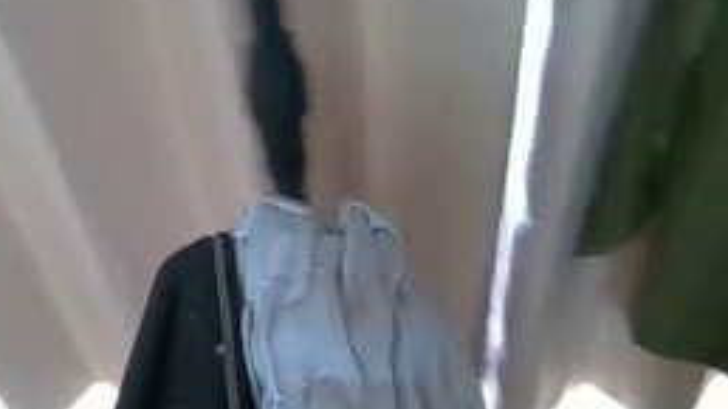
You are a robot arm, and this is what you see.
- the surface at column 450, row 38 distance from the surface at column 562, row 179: 17.1 centimeters
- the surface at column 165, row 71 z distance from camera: 79.1 centimeters
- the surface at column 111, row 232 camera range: 88.6 centimeters
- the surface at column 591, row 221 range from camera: 84.0 centimeters
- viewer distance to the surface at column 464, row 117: 75.6 centimeters
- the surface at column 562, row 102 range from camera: 73.0 centimeters
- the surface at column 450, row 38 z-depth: 70.0 centimeters
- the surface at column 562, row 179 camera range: 79.7 centimeters
